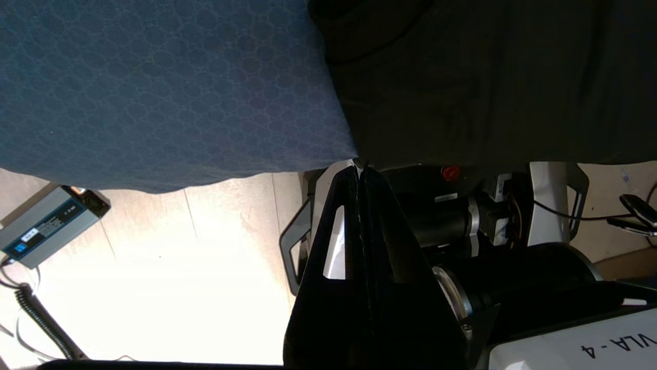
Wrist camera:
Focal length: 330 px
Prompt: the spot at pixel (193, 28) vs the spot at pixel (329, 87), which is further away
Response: spot at pixel (329, 87)

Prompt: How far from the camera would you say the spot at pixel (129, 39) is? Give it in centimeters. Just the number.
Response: 12.0

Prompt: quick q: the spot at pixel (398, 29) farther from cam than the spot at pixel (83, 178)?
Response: no

